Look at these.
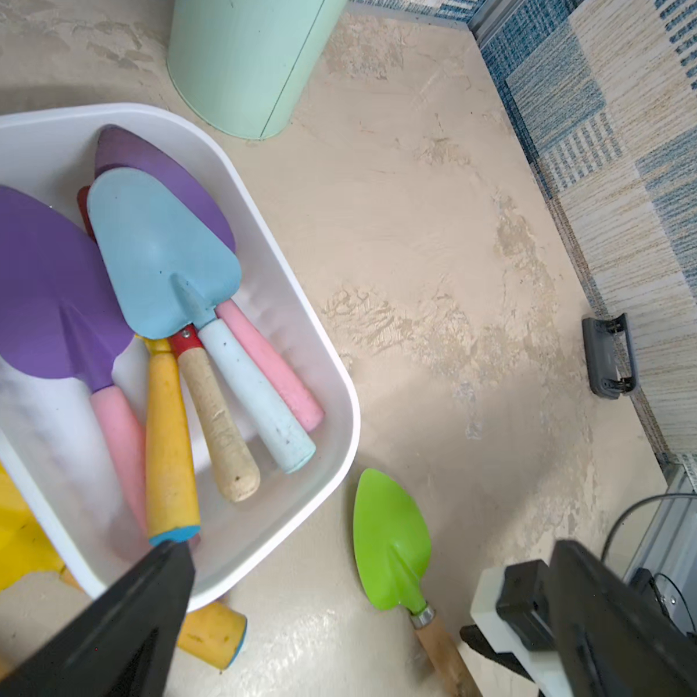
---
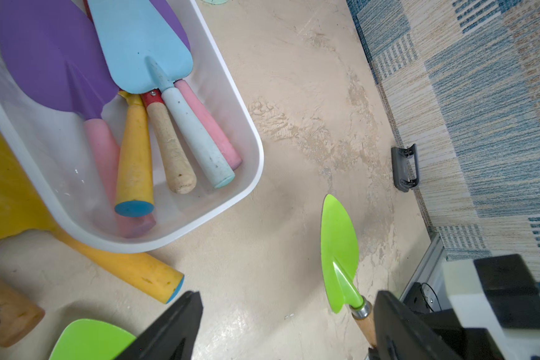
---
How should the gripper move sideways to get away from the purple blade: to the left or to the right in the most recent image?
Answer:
Right
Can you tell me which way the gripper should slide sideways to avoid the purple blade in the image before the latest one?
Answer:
Right
